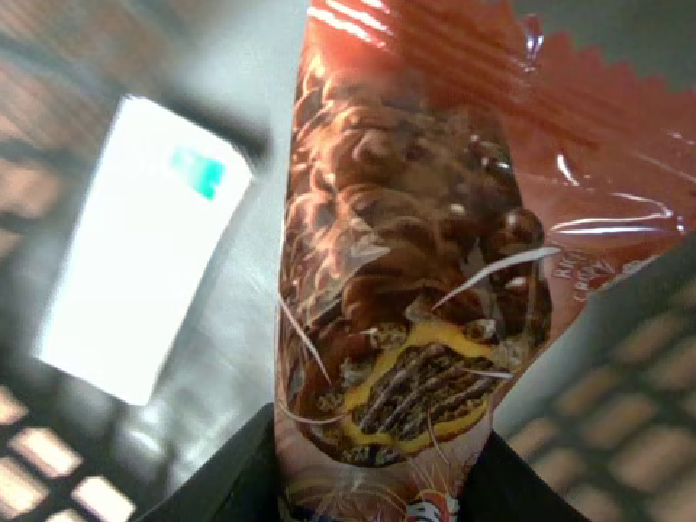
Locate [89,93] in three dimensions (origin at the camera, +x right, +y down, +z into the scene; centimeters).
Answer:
(-11.3, -7.3, 20.8)

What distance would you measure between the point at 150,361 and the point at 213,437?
4.9 centimetres

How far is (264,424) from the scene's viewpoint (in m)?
0.084

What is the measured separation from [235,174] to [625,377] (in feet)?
0.605

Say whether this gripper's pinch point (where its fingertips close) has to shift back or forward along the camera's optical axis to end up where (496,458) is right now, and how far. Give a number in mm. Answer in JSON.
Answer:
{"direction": "back", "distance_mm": 27}

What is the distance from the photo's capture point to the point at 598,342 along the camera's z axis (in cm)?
20.9

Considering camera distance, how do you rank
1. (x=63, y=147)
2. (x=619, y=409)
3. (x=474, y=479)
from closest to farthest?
(x=474, y=479) < (x=619, y=409) < (x=63, y=147)

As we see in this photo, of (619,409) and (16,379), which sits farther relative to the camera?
(16,379)

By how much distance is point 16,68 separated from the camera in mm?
211

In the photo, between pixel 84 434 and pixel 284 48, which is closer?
pixel 284 48

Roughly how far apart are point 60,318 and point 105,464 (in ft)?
0.258

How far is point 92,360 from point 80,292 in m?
0.030

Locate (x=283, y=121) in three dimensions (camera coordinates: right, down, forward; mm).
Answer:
(-28, -61, 205)

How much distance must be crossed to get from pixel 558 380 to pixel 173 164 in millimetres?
190

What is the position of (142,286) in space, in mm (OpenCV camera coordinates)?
(-84, 10, 196)

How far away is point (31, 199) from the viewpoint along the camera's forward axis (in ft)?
0.713

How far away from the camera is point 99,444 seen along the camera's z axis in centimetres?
23.1

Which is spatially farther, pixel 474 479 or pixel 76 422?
pixel 76 422

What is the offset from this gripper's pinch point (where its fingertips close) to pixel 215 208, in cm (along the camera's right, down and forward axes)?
(-5.9, -5.7, 11.0)

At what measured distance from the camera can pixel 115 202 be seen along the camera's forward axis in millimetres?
191

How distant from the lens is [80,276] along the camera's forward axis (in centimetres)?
19.8

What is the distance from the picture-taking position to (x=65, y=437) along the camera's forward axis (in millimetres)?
223

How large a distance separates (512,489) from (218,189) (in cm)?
17.1

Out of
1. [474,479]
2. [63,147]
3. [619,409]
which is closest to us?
[474,479]

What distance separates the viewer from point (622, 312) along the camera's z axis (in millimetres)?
208

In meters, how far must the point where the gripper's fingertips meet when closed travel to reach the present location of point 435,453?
0.039

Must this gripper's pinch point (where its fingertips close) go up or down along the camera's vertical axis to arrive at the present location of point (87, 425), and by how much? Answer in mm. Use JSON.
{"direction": "down", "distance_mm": 46}
